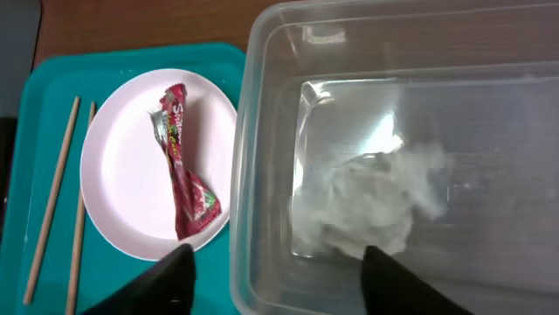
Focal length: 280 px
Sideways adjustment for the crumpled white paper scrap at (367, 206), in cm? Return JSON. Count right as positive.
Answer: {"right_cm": 7.6}
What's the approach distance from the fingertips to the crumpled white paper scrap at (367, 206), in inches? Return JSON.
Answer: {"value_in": 5.1}
